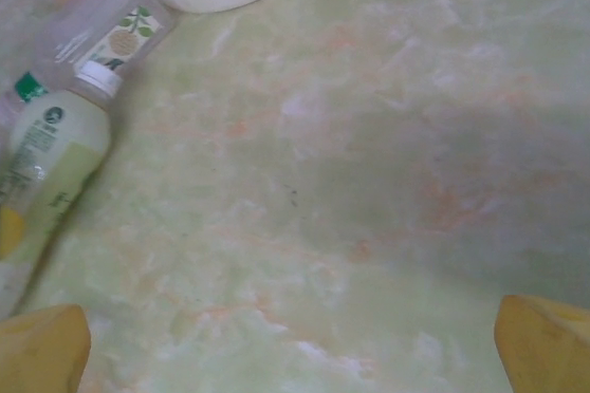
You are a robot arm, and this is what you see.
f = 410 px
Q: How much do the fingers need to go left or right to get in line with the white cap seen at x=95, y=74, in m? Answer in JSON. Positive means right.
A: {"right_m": -0.149}
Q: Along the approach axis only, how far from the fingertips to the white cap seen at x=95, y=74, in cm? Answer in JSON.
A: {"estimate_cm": 25.0}
